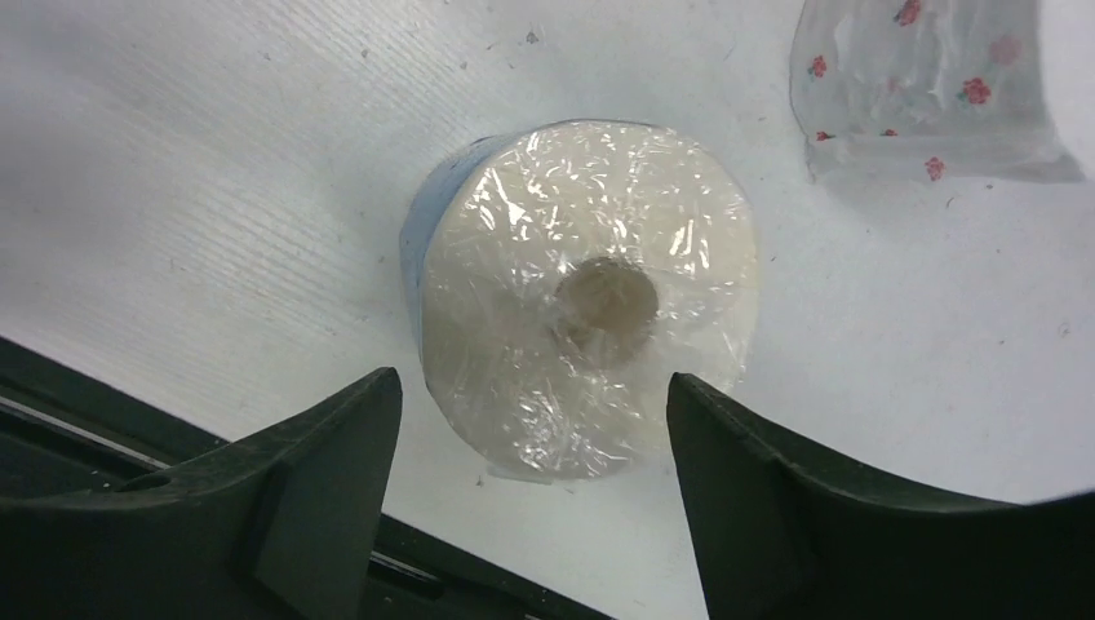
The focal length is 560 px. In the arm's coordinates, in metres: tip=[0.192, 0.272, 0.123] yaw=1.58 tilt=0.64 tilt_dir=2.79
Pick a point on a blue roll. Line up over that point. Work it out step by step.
Blue roll: at (586, 305)
Going straight down, the gripper lands at: (521, 361)
Error right in the image ≈ 0.019 m
Error up in the image ≈ 0.016 m
Image right, in the arm's axes = (cos(yaw), sin(yaw)) = (cos(1.58), sin(1.58)) = (-0.009, 1.000)
Image up, in the arm's axes = (-sin(yaw), cos(yaw)) = (-1.000, -0.009)
Move = error right × image right + error up × image up = 0.019 × (-0.009, 1.000) + 0.016 × (-1.000, -0.009) = (-0.016, 0.019) m
Goal = tip + move = (0.192, 0.272) + (-0.016, 0.019) = (0.176, 0.291) m
Length of the move = √((-0.016)² + 0.019²) = 0.025 m
Lined up before the move (within 0.02 m)? 0.025 ≥ 0.02, so no
